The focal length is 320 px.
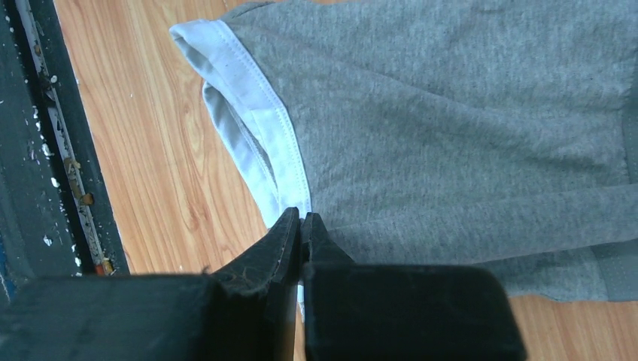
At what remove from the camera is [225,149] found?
0.667 ft

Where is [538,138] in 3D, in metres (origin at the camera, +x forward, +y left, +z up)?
(0.159, -0.111, 0.020)

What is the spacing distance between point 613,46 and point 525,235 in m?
0.103

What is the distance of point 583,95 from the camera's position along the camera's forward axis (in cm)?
15.9

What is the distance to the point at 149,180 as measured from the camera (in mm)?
214

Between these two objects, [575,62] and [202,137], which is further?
[202,137]

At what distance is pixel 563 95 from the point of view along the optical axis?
160 millimetres

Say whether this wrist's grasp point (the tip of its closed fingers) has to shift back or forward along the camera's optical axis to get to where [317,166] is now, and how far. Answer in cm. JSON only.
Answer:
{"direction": "forward", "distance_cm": 2.3}

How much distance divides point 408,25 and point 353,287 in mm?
170

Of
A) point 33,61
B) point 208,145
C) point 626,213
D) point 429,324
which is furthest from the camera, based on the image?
point 33,61

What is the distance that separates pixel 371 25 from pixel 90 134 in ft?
0.671

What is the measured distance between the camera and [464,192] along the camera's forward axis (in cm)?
16.7

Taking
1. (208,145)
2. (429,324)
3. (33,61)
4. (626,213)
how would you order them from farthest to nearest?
(33,61) → (208,145) → (626,213) → (429,324)

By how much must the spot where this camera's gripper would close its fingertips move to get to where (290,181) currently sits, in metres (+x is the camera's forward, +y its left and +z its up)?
(0.027, 0.008, 0.016)

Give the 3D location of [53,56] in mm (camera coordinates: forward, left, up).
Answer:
(231, 190, 89)

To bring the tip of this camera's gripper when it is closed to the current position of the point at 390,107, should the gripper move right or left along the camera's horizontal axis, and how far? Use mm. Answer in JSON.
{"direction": "right", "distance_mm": 44}

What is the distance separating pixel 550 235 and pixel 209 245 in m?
0.189

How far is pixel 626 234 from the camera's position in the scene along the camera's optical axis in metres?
0.147

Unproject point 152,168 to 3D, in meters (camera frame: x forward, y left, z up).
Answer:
(0.213, 0.108, 0.007)

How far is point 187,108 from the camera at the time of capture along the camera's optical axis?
0.677 feet

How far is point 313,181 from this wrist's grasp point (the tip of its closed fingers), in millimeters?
29

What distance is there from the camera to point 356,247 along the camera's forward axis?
0.521 ft

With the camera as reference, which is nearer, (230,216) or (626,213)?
(626,213)

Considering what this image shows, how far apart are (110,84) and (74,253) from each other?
0.404 feet

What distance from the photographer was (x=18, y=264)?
0.235 metres

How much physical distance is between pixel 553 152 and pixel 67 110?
31.0cm
